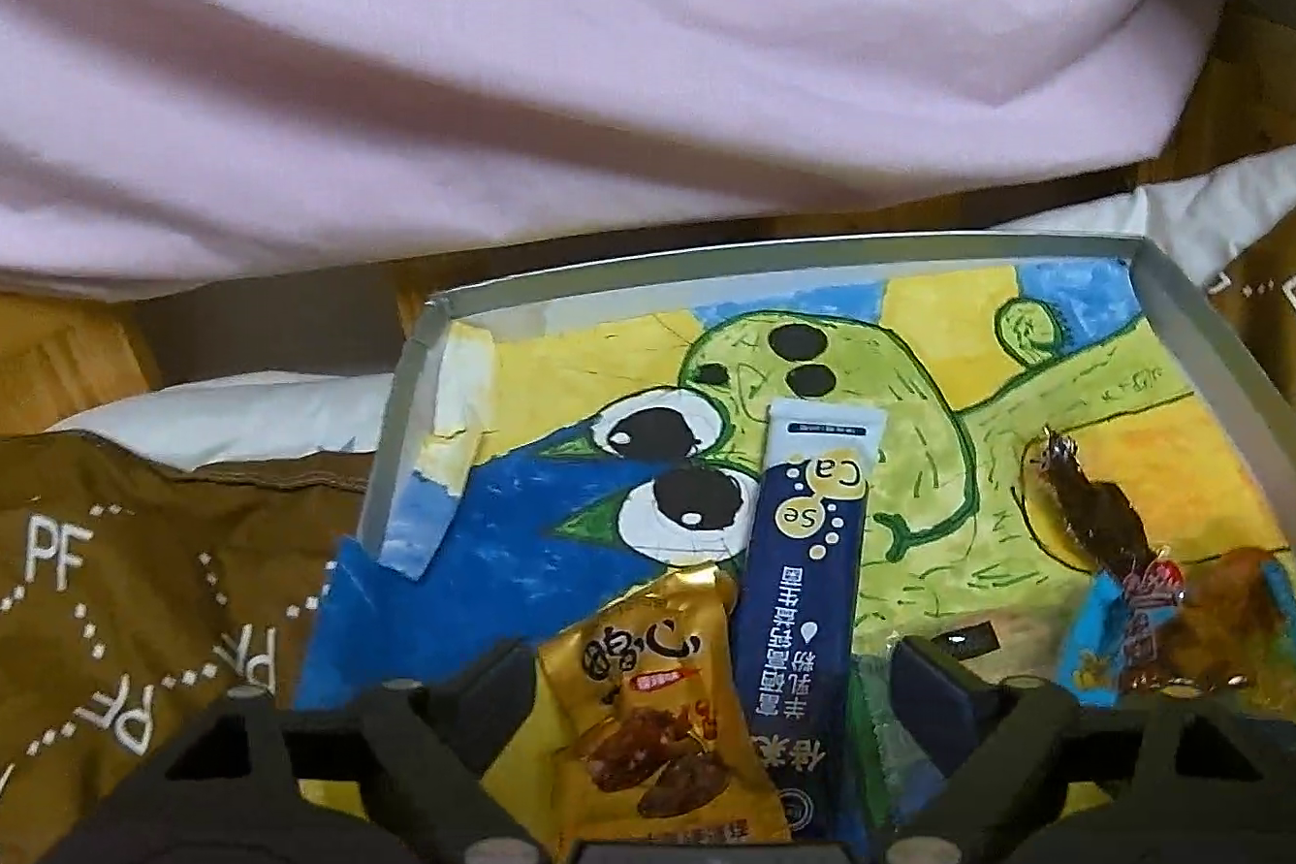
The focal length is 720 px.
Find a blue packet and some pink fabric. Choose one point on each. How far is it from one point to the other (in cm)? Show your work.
Blue packet: at (791, 633), depth: about 21.1 cm
Pink fabric: at (236, 39), depth: about 18.4 cm
Gap in the image plane: about 28.7 cm
Depth gap = 21.1 - 18.4 = 2.7 cm
Straight-line distance = sqrt(gap in the image plane^2 + depth gap^2) = sqrt(28.7^2 + 2.7^2) = 28.8 cm
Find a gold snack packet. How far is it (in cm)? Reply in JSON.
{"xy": [661, 760], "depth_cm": 18.6}
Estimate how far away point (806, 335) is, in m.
0.309
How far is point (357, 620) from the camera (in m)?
0.198
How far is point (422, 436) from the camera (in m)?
0.267
